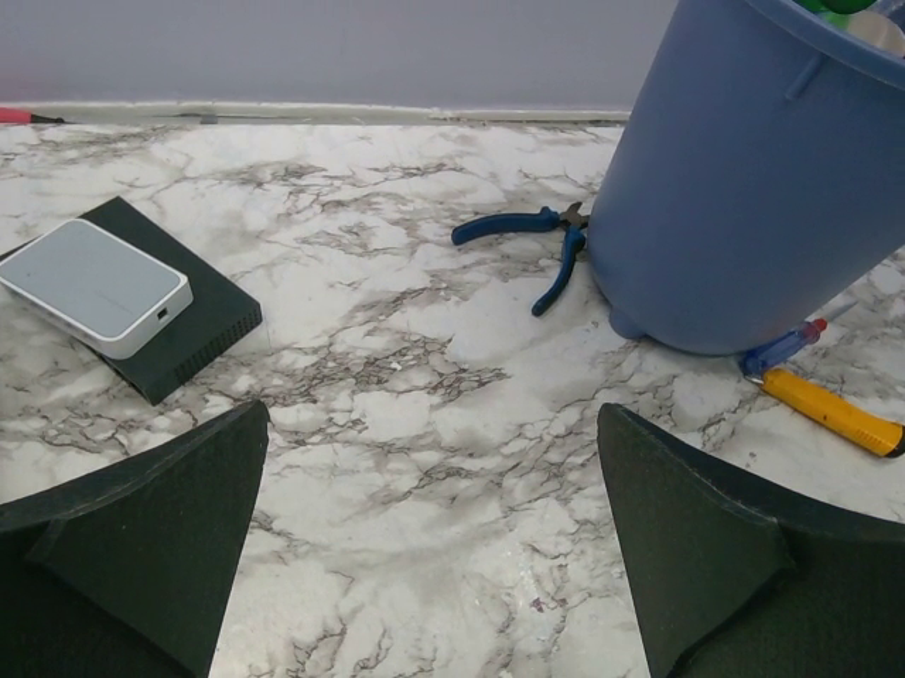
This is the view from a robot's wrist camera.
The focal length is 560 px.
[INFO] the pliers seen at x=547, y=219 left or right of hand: right
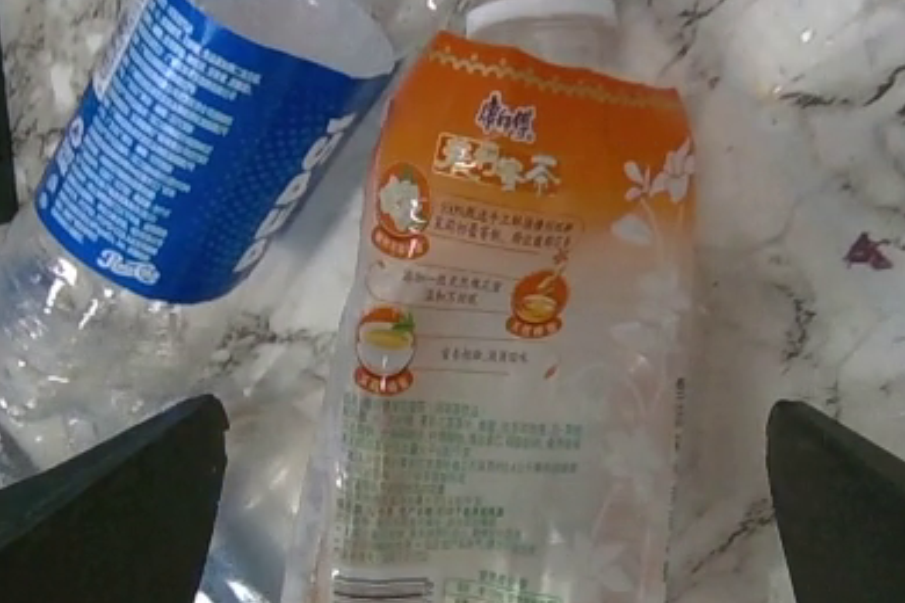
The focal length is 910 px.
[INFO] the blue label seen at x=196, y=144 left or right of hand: left
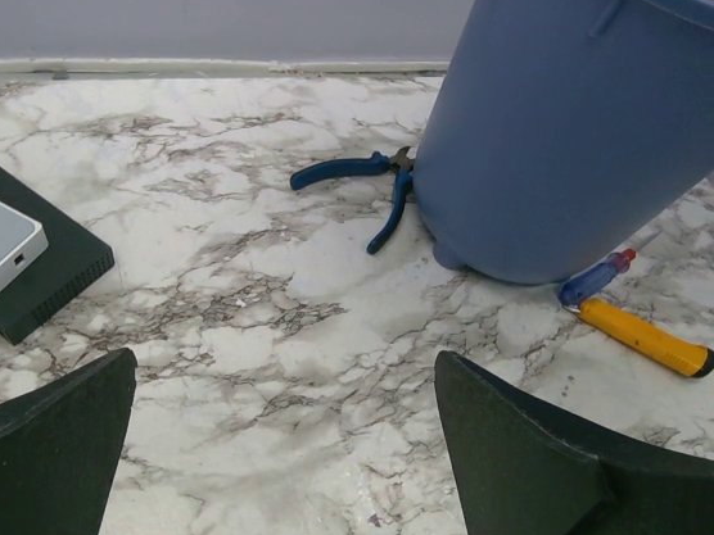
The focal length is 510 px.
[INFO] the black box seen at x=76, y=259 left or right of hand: left
